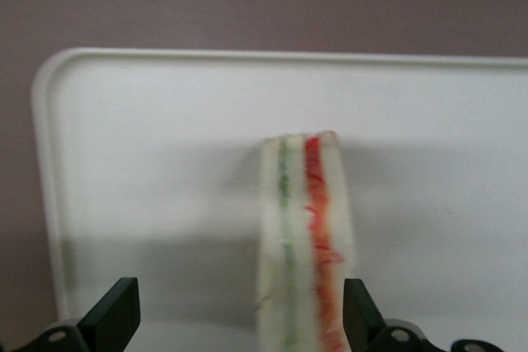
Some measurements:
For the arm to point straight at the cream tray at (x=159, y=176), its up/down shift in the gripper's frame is 3.5 centimeters up.
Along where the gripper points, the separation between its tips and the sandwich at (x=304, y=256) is 2.0 centimeters.
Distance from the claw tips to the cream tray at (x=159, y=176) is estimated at 11.2 centimeters.
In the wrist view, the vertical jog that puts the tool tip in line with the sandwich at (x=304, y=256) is 0.5 centimeters up.
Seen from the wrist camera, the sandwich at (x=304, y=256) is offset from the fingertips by 3.0 centimeters right.
